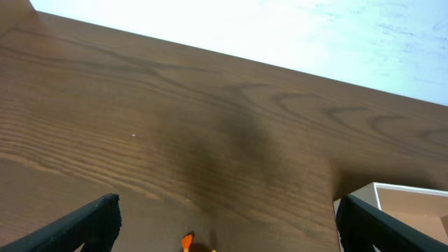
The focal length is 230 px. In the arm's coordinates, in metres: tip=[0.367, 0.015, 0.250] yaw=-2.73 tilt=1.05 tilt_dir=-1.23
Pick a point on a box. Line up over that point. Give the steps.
Box: pixel (416, 205)
Where the gripper would land: below the image
Error right in the image ≈ 0.310 m
Error up in the image ≈ 0.064 m
Image right, in the arm's axes = (cos(yaw), sin(yaw)) = (cos(-2.73), sin(-2.73)) = (-0.916, -0.400)
Image up, in the arm's axes = (-sin(yaw), cos(yaw)) = (0.400, -0.916)
Move = error right × image right + error up × image up = 0.310 × (-0.916, -0.400) + 0.064 × (0.400, -0.916) = (-0.258, -0.183) m
Target = tip + move = (0.367, 0.015) + (-0.258, -0.183) = (0.109, -0.168) m
Length of the move = √((-0.258)² + (-0.183)²) = 0.316 m
Lined up before the move (within 0.02 m)? 0.316 ≥ 0.02, so no
